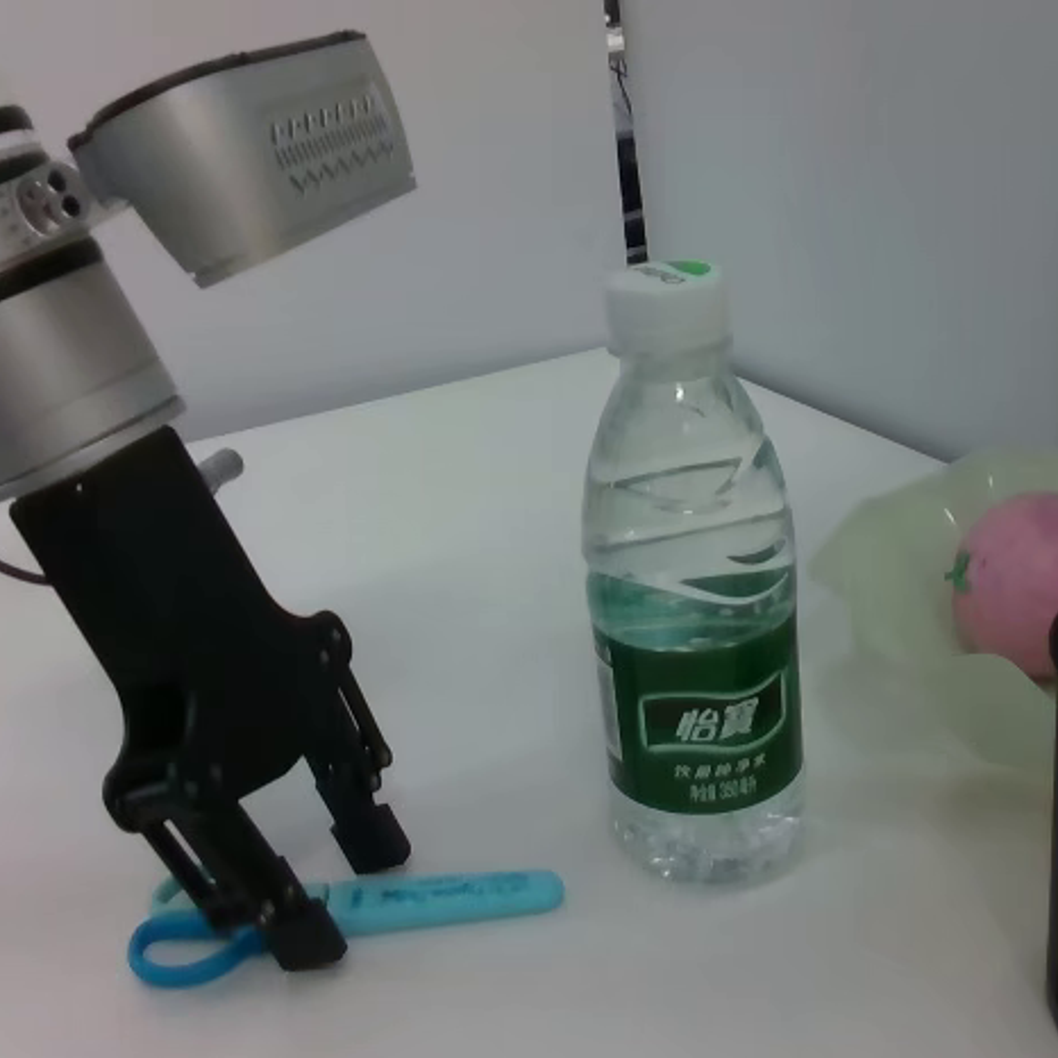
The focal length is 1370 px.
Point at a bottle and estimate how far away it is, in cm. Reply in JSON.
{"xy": [686, 511], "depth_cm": 35.8}
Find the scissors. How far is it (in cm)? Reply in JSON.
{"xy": [368, 907], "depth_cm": 40.0}
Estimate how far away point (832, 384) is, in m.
0.779
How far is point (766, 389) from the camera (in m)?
0.839
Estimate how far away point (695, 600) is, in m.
0.364
